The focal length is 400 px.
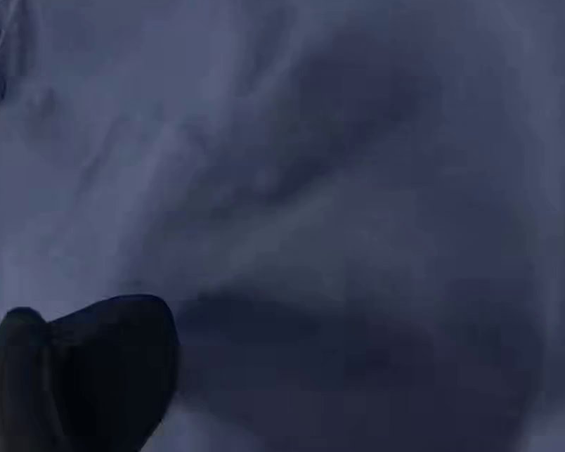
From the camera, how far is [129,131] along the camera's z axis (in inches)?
5.58

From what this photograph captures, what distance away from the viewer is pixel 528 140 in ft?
0.37

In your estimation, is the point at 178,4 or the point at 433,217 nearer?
the point at 433,217

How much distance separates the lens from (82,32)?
0.499ft

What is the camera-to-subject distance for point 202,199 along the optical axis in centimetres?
13.0

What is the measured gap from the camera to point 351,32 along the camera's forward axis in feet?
0.43

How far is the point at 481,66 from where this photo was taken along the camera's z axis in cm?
12.1

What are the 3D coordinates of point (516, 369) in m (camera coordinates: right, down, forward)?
(0.066, 0.048, 0.104)

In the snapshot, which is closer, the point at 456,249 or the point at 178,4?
the point at 456,249

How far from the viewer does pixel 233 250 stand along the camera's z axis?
4.96 inches

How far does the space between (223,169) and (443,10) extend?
0.333ft

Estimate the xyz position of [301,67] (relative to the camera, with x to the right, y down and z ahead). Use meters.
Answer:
(0.005, -0.055, 0.132)

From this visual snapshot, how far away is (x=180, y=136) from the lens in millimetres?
135

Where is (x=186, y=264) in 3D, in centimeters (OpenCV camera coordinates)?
(-3.1, 1.3, 12.8)

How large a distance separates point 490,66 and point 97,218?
15.1 cm

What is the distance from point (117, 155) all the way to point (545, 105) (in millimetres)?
156

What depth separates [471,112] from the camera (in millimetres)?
120

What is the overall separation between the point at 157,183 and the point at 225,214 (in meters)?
0.03

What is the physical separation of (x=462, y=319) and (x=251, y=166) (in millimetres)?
81

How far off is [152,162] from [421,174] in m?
0.09
